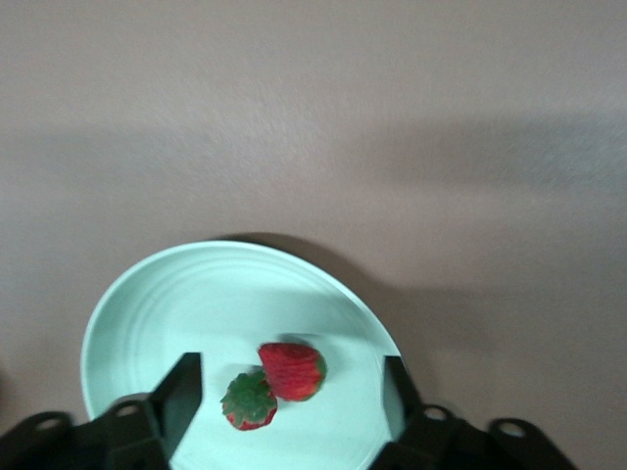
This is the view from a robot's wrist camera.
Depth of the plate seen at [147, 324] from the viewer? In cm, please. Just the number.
23.6
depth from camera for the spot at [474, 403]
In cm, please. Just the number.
21.6
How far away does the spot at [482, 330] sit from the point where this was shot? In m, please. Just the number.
0.206
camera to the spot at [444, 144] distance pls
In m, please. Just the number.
0.188
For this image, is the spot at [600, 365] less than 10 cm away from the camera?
No.
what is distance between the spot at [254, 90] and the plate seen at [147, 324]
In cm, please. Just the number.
15.5
